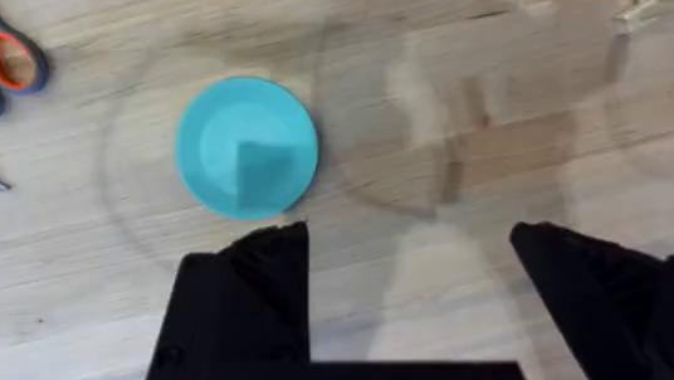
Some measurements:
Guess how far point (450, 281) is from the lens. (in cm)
42.4 cm
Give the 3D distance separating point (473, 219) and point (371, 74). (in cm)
15.6 cm
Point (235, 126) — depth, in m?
0.366 m
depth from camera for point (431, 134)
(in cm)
39.6 cm
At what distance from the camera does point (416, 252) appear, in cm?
41.4 cm
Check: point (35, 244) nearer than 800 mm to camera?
yes
